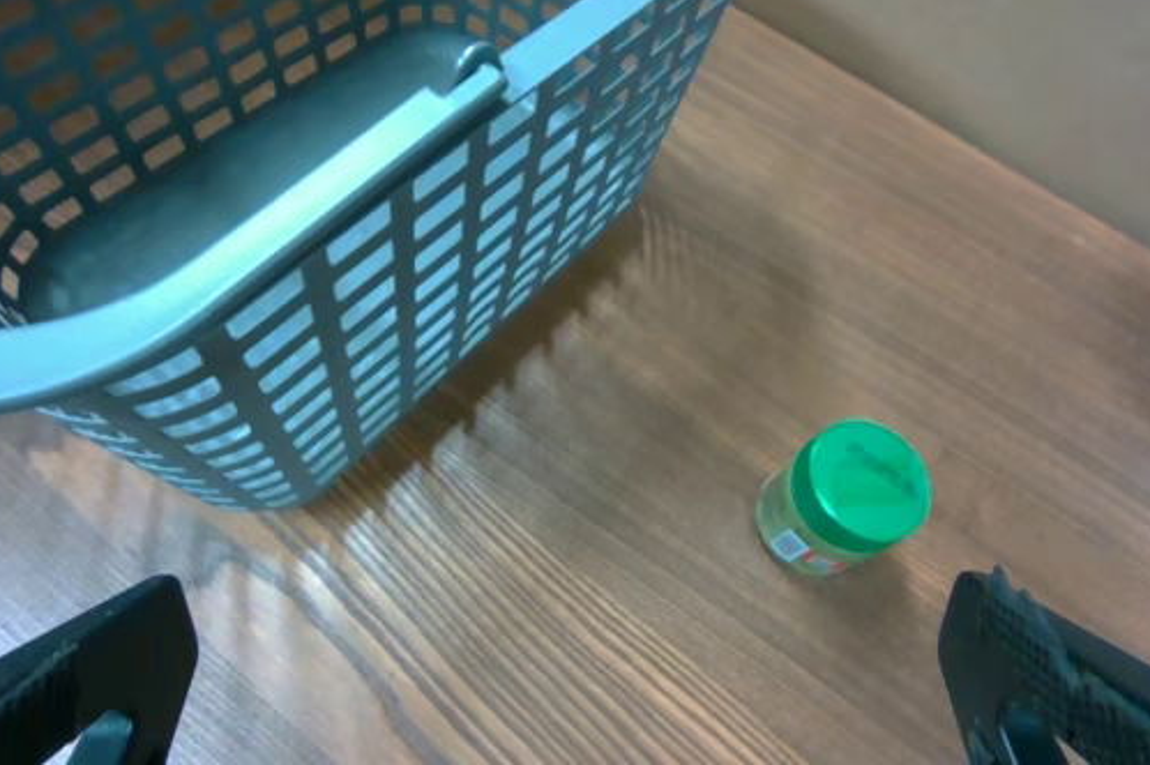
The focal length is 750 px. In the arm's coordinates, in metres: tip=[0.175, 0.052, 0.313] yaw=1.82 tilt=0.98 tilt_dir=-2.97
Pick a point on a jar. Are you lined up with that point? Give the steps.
Jar: pixel (849, 498)
Where the gripper would land, going straight down: (484, 732)
Error right in the image ≈ 0.173 m
Error up in the image ≈ 0.105 m
Image right, in the arm's axes = (cos(yaw), sin(yaw)) = (cos(1.82), sin(1.82)) = (-0.247, 0.969)
Image up, in the arm's axes = (-sin(yaw), cos(yaw)) = (-0.969, -0.247)
Move = error right * image right + error up * image up = 0.173 * (-0.247, 0.969) + 0.105 * (-0.969, -0.247) = (-0.144, 0.142) m
New position = tip + move = (0.175, 0.052) + (-0.144, 0.142) = (0.031, 0.194) m
Distance to move = sqrt((-0.144)^2 + 0.142^2) = 0.202 m
Lined up (within 0.02 m)? 0.202 >= 0.02, so no
